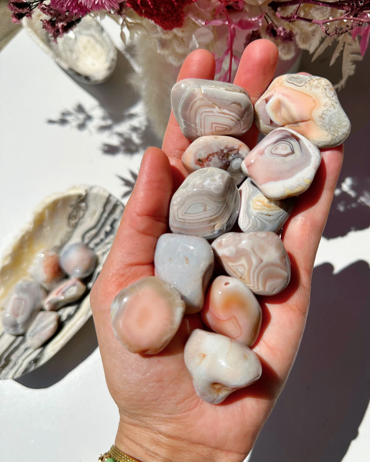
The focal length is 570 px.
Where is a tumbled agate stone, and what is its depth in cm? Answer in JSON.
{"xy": [303, 109], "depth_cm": 24.0}
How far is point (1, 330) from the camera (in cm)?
28.7
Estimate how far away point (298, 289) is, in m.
0.246
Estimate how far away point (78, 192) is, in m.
0.299
